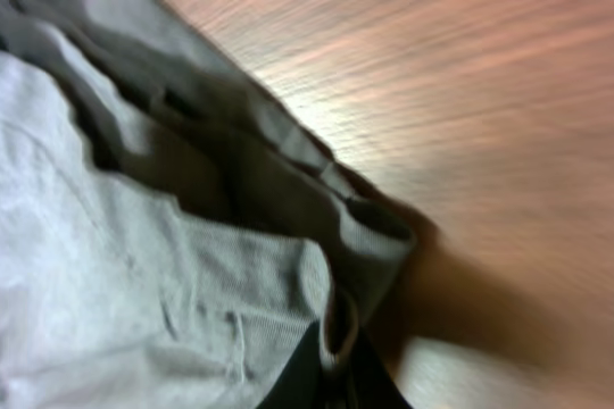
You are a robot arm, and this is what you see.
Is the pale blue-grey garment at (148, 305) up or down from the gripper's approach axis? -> In the gripper's frame, the vertical direction toward the pale blue-grey garment at (148, 305) is down.
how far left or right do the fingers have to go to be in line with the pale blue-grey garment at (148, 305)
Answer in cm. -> The horizontal offset in the image from the tool tip to the pale blue-grey garment at (148, 305) is 8.0 cm to the left.
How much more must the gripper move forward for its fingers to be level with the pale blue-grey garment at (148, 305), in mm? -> In the pointing direction, the distance still to close between the jaws and the pale blue-grey garment at (148, 305) is 54 mm.
